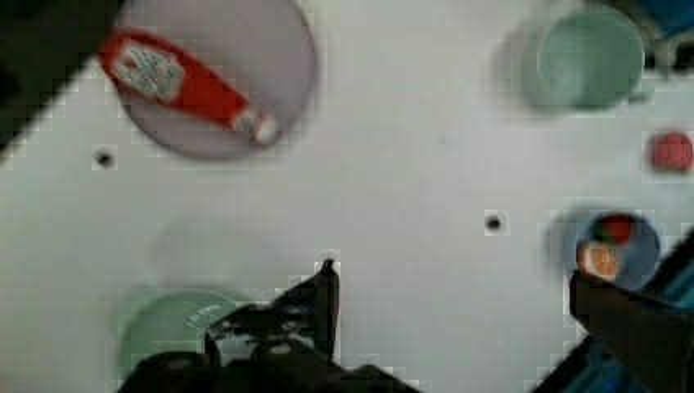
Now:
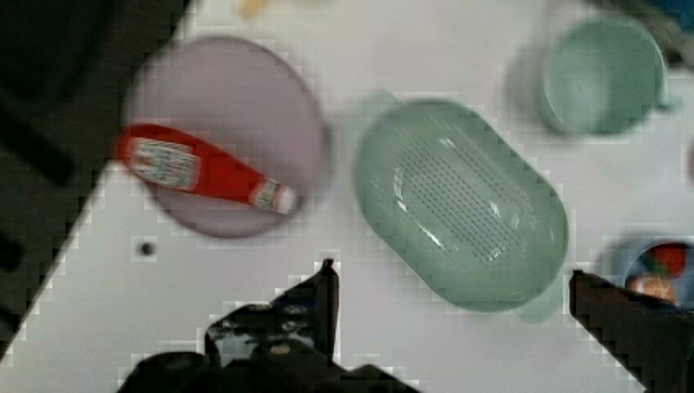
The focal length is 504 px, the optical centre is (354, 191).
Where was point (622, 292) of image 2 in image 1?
on the gripper
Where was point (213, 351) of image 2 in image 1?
on the gripper
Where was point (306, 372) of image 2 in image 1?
on the gripper
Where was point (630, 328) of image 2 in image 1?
on the gripper
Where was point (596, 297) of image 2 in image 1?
on the gripper
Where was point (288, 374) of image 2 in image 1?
on the gripper
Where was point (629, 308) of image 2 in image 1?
on the gripper
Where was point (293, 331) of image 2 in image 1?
on the gripper
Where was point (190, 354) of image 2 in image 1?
on the gripper
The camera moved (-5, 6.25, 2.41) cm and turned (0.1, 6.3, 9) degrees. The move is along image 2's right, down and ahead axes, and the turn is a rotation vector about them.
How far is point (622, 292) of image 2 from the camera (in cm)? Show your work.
In image 1: it moves with the camera, so can't triangulate
Depth ≈ 14.5 cm
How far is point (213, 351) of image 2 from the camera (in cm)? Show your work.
In image 1: it moves with the camera, so can't triangulate
Depth ≈ 10.7 cm
